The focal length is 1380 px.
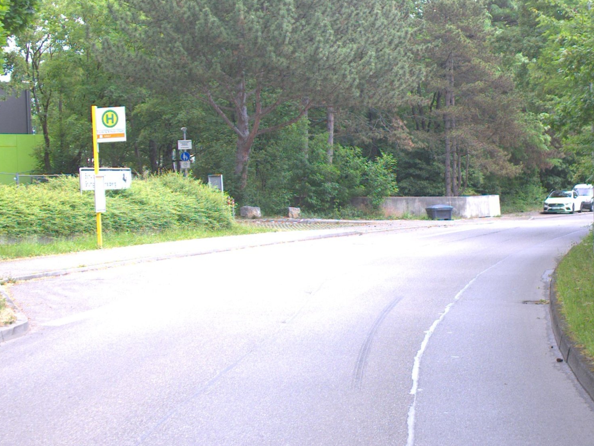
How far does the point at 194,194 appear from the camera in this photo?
42.6 m

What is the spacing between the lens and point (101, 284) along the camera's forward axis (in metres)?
22.3

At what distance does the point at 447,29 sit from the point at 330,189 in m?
13.3

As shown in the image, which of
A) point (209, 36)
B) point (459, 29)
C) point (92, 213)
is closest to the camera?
point (92, 213)

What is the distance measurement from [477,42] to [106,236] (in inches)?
1499

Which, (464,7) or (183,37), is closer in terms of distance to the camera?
(183,37)

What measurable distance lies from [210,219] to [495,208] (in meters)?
26.5

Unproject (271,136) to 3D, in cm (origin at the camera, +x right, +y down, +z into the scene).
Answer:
(-128, -428, 6844)

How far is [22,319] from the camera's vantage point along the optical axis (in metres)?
15.2

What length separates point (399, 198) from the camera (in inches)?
2464

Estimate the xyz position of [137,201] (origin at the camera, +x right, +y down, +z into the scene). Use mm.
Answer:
(-4407, -592, 38083)

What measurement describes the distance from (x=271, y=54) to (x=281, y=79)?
26.1 ft

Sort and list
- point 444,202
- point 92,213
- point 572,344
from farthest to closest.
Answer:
point 444,202, point 92,213, point 572,344

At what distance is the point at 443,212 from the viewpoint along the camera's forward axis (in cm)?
6202

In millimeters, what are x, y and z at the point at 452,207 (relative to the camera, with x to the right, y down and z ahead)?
(7000, -678, 61974)

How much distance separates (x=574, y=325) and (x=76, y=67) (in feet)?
203

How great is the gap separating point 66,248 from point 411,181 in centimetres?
4572

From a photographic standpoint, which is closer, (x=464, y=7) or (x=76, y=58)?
(x=464, y=7)

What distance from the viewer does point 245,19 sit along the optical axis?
170ft

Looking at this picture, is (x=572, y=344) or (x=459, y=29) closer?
(x=572, y=344)

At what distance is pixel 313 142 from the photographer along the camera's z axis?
200 ft

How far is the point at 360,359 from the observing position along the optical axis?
12709mm

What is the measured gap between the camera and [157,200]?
128 ft
